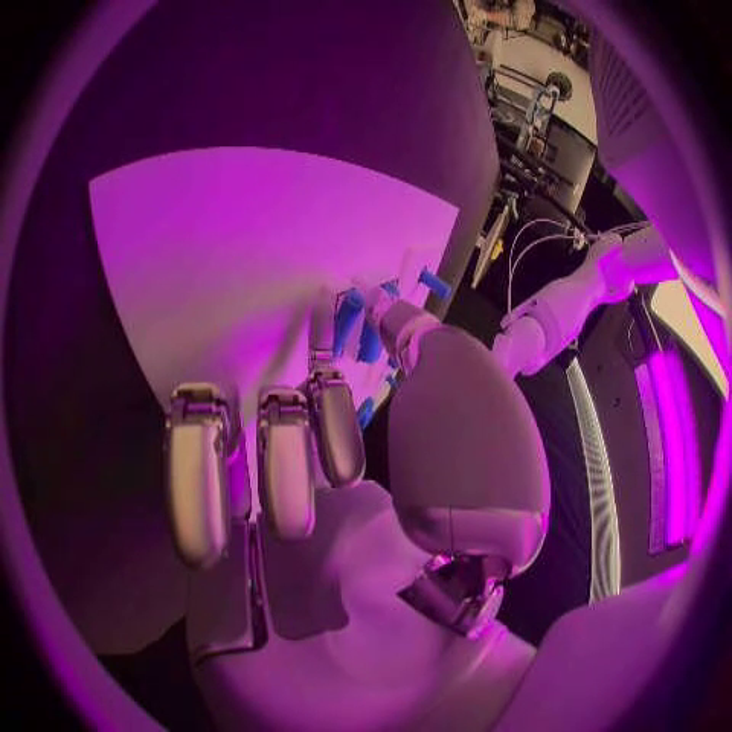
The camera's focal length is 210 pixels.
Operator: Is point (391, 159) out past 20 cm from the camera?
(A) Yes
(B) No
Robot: B
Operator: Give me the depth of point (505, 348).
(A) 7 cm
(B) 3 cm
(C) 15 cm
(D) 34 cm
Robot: D
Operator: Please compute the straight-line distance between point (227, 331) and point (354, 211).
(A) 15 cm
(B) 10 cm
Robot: B
